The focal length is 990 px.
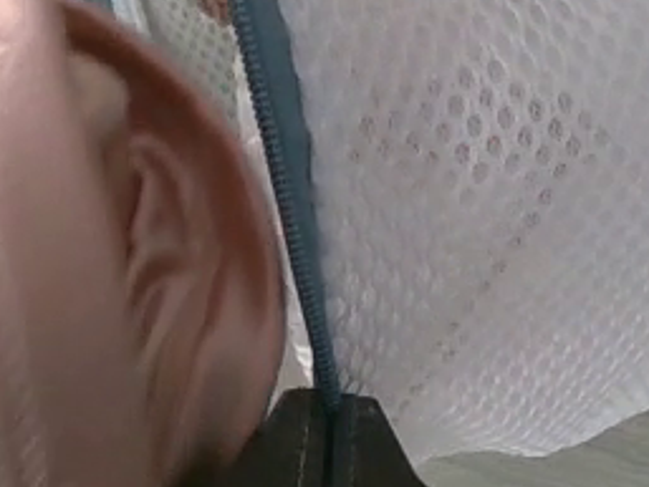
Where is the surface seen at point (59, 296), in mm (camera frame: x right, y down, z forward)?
(-31, 6, 116)

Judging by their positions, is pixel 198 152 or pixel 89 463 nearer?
pixel 89 463

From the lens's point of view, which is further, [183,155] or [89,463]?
[183,155]

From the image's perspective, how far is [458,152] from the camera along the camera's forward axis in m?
0.124

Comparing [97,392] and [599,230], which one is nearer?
[97,392]

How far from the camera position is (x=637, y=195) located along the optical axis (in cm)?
13.8

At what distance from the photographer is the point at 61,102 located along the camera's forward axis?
0.122 m

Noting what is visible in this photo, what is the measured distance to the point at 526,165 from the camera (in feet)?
0.422

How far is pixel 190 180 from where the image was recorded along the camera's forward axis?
135mm

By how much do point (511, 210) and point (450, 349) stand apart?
21 mm

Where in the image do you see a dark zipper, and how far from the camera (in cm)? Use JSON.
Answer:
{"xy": [266, 134], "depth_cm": 11.2}

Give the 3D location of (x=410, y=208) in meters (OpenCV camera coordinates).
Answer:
(0.011, -0.004, 0.121)

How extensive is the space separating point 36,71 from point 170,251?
2.8cm

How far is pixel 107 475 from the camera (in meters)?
0.116

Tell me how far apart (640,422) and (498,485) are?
0.174 ft

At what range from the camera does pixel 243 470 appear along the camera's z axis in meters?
0.103

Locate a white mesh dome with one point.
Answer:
(627, 11)

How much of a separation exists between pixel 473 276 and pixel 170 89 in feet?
0.157

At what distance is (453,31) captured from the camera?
4.81 inches
